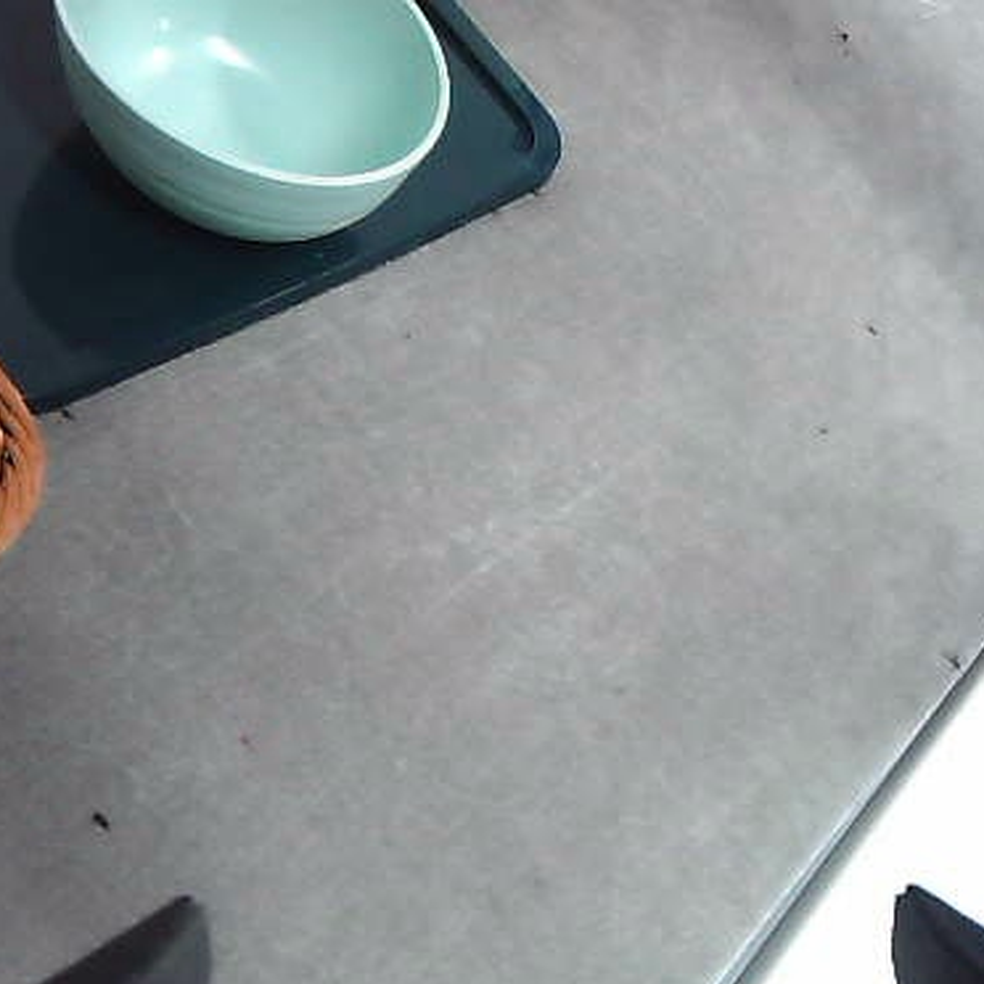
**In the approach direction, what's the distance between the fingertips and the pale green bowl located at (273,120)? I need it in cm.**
35.5 cm

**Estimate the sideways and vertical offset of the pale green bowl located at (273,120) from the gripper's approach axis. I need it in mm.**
left 99 mm, up 93 mm

